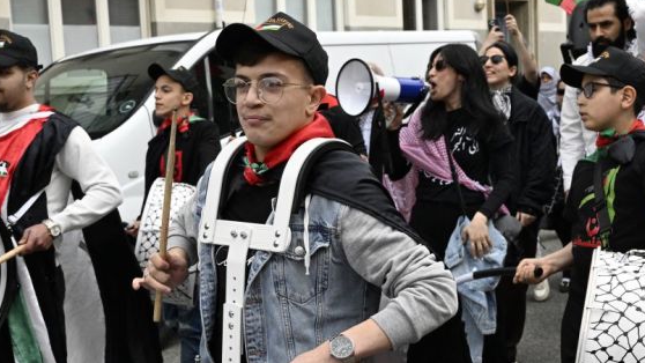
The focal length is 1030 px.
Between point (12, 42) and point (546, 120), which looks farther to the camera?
point (546, 120)

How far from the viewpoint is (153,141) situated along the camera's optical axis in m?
5.52

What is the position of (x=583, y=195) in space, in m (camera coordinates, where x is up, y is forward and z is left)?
(-0.05, 3.47, -0.89)

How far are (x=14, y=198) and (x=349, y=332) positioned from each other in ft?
7.30

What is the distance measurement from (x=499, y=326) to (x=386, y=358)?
296 cm

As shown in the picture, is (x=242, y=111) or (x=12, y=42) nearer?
(x=242, y=111)

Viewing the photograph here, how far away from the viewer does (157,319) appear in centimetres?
268

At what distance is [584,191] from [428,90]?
81.1 inches

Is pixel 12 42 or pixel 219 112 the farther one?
pixel 219 112

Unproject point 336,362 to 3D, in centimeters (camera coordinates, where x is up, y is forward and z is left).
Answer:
(-38, 215, -3)

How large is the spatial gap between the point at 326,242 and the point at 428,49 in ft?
28.6

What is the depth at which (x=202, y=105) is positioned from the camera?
843 centimetres

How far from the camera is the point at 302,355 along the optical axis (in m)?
2.18

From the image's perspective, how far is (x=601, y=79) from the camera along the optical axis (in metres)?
3.29

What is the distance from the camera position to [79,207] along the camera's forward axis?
4030 millimetres

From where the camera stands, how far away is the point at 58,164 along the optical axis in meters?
4.19

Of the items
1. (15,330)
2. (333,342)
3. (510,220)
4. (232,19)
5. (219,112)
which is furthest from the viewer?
(232,19)

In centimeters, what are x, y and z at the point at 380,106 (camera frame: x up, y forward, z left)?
(41, 567, -32)

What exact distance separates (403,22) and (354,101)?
13.2m

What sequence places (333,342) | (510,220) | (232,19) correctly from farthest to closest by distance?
(232,19), (510,220), (333,342)

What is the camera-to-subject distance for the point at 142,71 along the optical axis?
8.70 m

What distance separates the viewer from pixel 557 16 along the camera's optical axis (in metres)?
22.2

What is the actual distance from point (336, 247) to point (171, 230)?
60 centimetres
